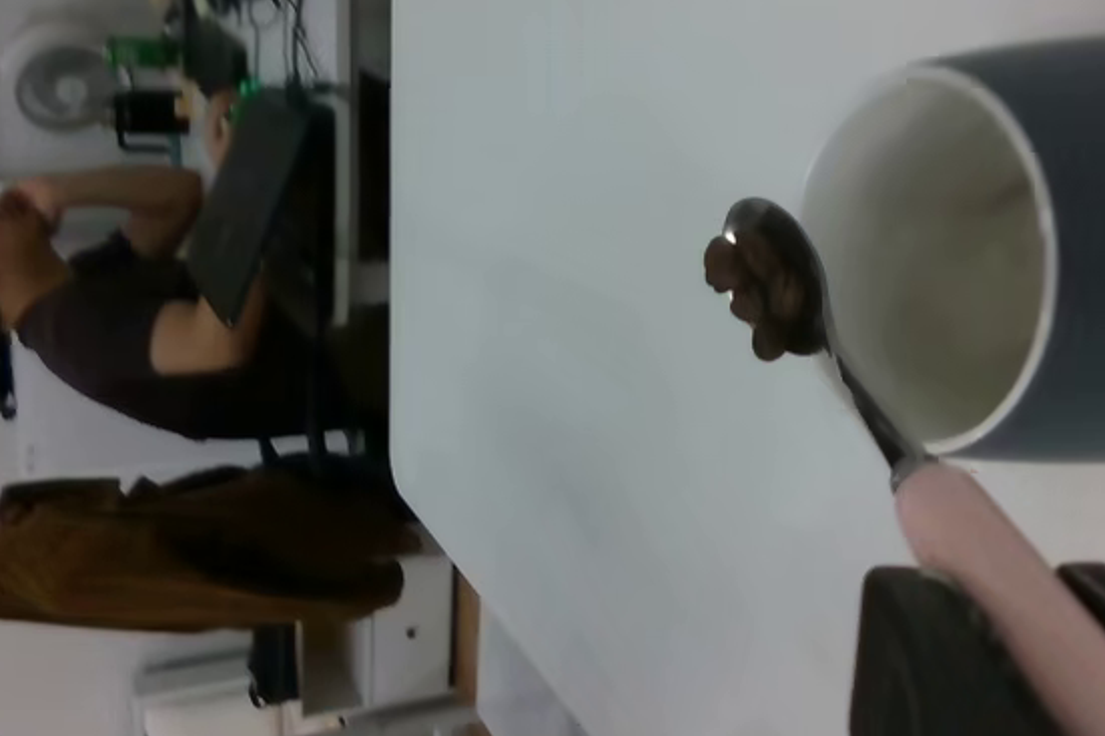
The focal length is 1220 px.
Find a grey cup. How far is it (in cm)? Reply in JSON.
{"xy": [1001, 241], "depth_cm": 26.6}
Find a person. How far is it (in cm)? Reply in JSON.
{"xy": [103, 315], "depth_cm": 185.0}
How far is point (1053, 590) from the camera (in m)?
0.12
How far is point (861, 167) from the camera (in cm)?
26.2
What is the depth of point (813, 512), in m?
0.43
